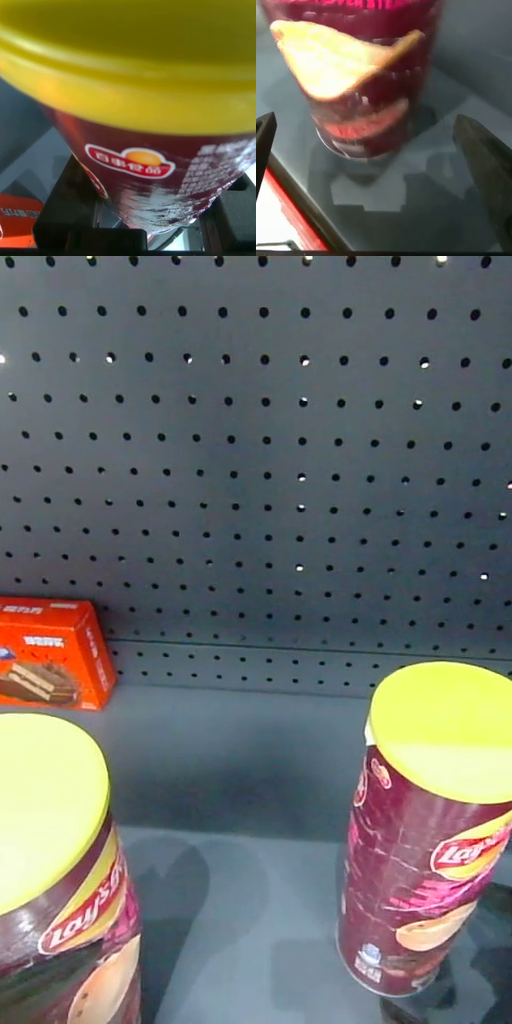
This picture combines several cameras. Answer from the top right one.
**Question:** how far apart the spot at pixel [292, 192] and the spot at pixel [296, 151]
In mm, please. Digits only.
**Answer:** 28

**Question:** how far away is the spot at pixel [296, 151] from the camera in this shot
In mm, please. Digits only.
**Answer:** 157

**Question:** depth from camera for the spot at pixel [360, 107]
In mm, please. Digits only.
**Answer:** 93

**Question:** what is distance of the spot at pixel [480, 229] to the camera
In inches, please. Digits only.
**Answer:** 5.6

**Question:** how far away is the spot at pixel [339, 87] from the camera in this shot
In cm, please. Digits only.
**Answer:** 8.2

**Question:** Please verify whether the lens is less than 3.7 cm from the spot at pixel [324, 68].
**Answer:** no

